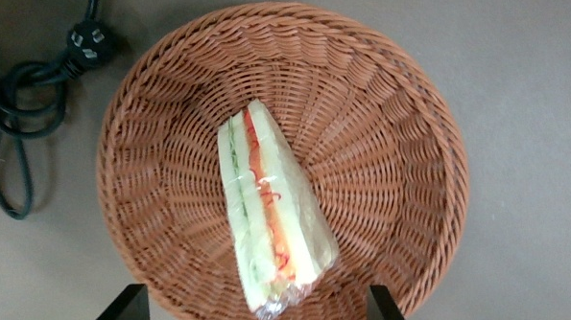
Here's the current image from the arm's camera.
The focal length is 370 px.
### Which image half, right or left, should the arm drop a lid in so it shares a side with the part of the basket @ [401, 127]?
Right.

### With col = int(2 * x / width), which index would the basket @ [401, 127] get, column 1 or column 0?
Column 1.

